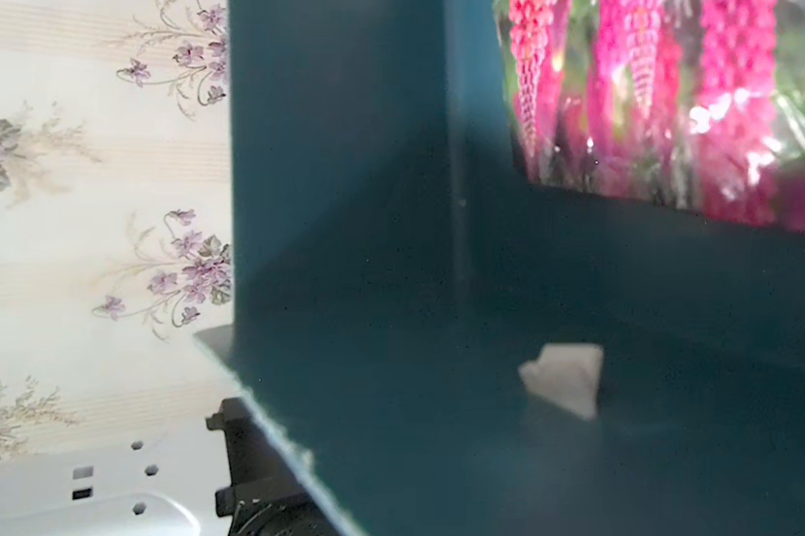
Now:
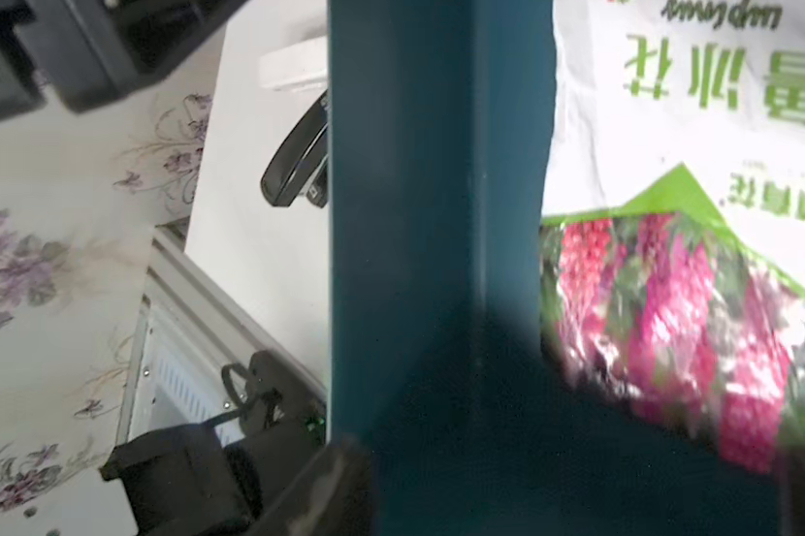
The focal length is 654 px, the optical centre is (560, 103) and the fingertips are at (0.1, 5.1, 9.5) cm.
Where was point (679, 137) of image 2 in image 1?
out of view
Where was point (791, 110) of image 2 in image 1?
out of view
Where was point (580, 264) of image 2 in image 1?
[530, 5]
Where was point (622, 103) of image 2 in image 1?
out of view
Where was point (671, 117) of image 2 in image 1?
out of view
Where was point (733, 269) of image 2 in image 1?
out of view
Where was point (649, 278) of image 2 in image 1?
out of view
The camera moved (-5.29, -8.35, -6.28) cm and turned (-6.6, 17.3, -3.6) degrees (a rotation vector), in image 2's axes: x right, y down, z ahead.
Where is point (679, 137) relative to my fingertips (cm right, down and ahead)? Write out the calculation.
In image 1: out of view, so can't triangulate
Depth by eye ≈ 17.6 cm
Right of the camera = (x − centre x) × depth ÷ focal length = (679 − 560) × 17.6 ÷ 654 = 3.2 cm
Down from the camera = (y − centre y) × depth ÷ focal length = (137 − 103) × 17.6 ÷ 654 = 0.9 cm
Offset = (right, down, depth) − fingertips = (3.2, 0.9, 17.6) − (0.1, 5.1, 9.5) = (3.1, -4.2, 8.1) cm
If I closed now, would that point be between the fingertips? no
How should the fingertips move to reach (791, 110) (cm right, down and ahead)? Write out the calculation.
In image 1: out of view, so can't triangulate
Depth by eye ≈ 15.8 cm
Right of the camera = (x − centre x) × depth ÷ focal length = (791 − 560) × 15.8 ÷ 654 = 5.6 cm
Down from the camera = (y − centre y) × depth ÷ focal length = (110 − 103) × 15.8 ÷ 654 = 0.2 cm
Offset = (right, down, depth) − fingertips = (5.6, 0.2, 15.8) − (0.1, 5.1, 9.5) = (5.5, -4.9, 6.3) cm
If I closed now, would that point be between the fingertips? no
